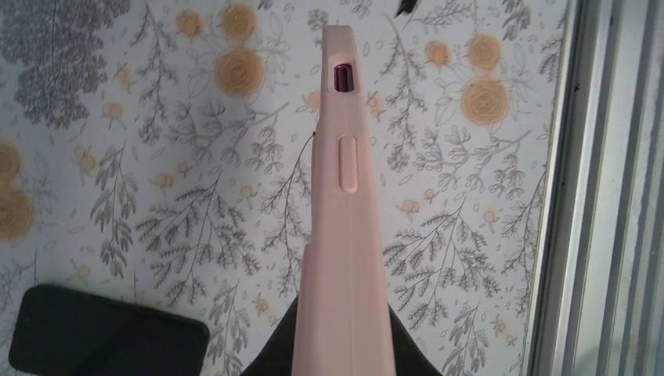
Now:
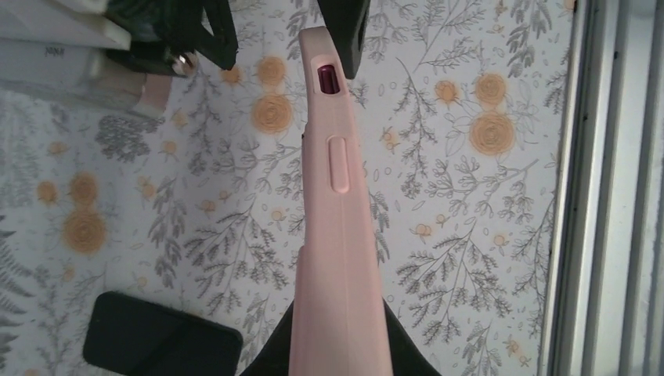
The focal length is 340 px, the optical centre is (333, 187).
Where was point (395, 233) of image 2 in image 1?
[381, 210]
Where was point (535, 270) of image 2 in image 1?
[524, 247]
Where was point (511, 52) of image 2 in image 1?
[507, 12]
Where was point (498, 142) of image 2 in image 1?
[490, 111]
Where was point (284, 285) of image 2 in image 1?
[256, 270]
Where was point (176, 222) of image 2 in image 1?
[125, 201]
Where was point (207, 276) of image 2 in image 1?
[165, 263]
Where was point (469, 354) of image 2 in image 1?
[456, 336]
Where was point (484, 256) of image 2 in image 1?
[473, 234]
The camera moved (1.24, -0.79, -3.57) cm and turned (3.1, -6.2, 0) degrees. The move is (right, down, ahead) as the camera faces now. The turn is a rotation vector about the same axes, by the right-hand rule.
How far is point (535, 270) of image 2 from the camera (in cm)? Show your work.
In image 1: (524, 247)
Lens distortion: small
With the camera's turn undone = (524, 247) rotated by (-3.1, 6.2, 0) degrees = (578, 271)
Parallax in x = 578 − 535 = 43 px
Pixels from centre = 578 − 333 = 245 px
Depth = (focal length × move right − pixels from centre × move ahead) / parallax = (340 × 1.24 − 245 × (-3.57)) / 43 = (421.6 − (-874.65)) / 43 = 1296.25 / 43 = 30.1 cm
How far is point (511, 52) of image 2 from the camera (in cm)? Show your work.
In image 1: (507, 12)
Lens distortion: small
With the camera's turn undone = (507, 12) rotated by (-3.1, 6.2, 0) degrees = (551, 24)
Parallax in x = 551 − 511 = 40 px
Pixels from centre = 551 − 333 = 218 px
Depth = (focal length × move right − pixels from centre × move ahead) / parallax = (340 × 1.24 − 218 × (-3.57)) / 40 = (421.6 − (-778.26)) / 40 = 1199.86 / 40 = 30.0 cm
